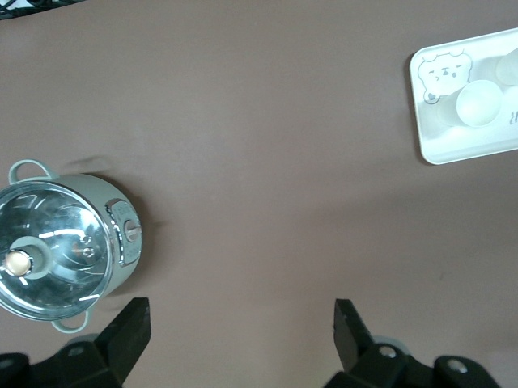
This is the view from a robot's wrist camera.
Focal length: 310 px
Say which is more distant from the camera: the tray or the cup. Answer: the tray
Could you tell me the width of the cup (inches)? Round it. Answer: roughly 3 in
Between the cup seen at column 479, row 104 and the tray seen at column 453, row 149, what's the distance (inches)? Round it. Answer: roughly 4 in
